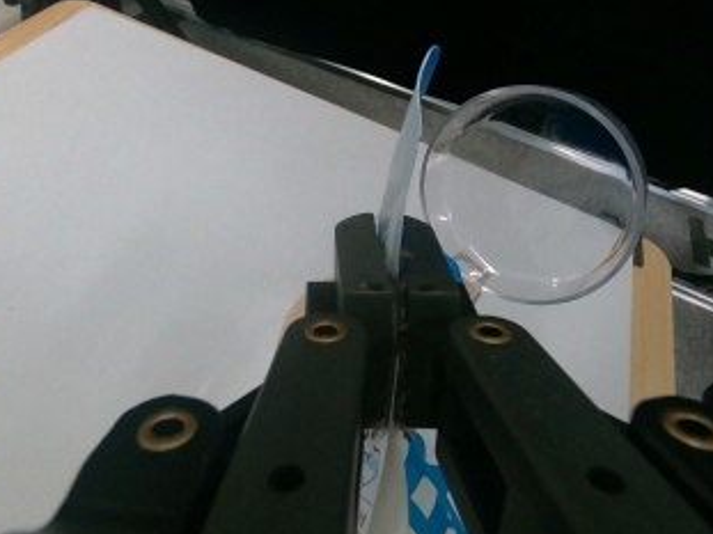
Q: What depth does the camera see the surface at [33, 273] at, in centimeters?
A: 27.8 centimetres.
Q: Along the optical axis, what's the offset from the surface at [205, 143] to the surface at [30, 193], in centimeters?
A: -5.7 centimetres.
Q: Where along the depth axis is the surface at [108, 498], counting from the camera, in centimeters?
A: 5.0 centimetres.
